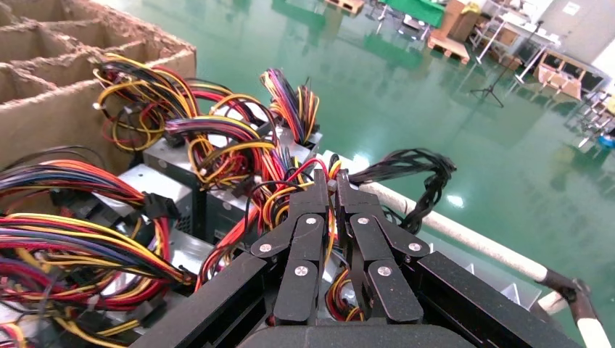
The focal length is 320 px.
Which sits closer to the camera, point <118, 22> or point <259, 170>, in this frame? Answer in a sentence. Answer: Between point <118, 22> and point <259, 170>, the one closer to the camera is point <259, 170>.
Which sits closer to the camera, point <182, 45> or point <58, 149>, in this frame? Answer in a sentence. Answer: Between point <182, 45> and point <58, 149>, the one closer to the camera is point <58, 149>.
Which sits closer to the camera, point <8, 131> or point <19, 315>, in this frame? Answer in a sentence. Answer: Between point <8, 131> and point <19, 315>, the one closer to the camera is point <19, 315>.
Estimate the real-world distance between point <182, 45> and point <118, 22>. Answer in a sentence. Answer: Point <182, 45> and point <118, 22> sit about 125 millimetres from each other.
Tell me how far into the scene point <163, 216> sits, measured from the camera. Answer in a sentence. Answer: Point <163, 216> has a depth from the camera of 248 millimetres.
Work out how far point <19, 315> is from point <259, 170>. Answer in a sentence. Answer: A string stretched from point <19, 315> to point <259, 170> would measure 206 millimetres.
